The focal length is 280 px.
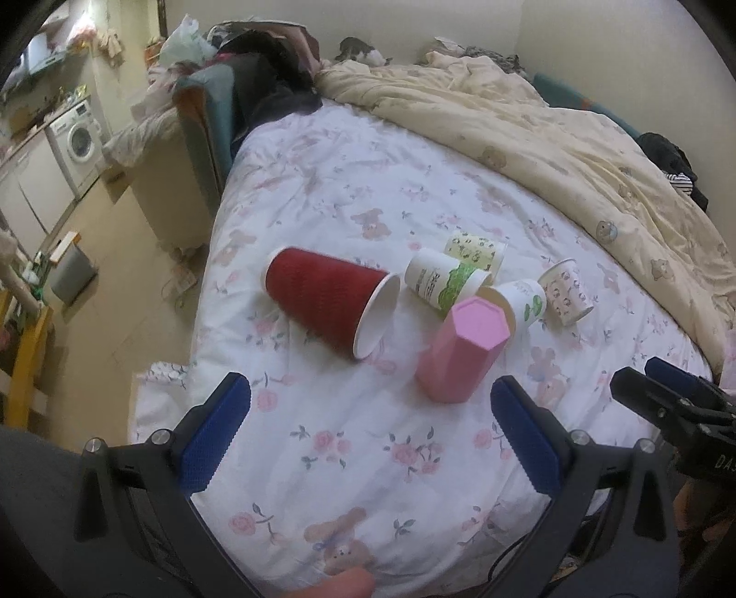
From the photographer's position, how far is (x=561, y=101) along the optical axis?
0.89 m

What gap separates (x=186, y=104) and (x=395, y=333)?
50.8 centimetres

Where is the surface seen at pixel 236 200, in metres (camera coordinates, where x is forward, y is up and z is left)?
(0.398, 0.151, 0.213)

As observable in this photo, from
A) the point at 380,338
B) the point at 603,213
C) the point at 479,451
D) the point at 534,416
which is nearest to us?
the point at 534,416

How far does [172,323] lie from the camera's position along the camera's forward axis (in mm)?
786

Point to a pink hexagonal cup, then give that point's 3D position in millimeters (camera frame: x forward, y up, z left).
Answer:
(460, 351), at (206, -43, -69)

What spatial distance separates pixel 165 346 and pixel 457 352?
91.1 centimetres

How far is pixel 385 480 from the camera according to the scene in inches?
7.89

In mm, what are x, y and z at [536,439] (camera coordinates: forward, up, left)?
(68, -45, -52)

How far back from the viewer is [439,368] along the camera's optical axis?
0.23 metres

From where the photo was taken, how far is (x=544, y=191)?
46.7cm

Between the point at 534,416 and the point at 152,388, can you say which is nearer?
the point at 534,416

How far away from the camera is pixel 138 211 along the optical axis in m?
1.11

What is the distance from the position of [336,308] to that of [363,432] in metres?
0.11

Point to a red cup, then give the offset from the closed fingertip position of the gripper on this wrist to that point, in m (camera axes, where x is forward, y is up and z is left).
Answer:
(331, 305), offset (0.108, 0.026, 0.032)

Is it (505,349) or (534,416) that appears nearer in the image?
(534,416)

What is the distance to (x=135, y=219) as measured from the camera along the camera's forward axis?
1.07 meters

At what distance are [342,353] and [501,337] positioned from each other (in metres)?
0.15

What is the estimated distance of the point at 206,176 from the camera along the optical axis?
18.23 inches
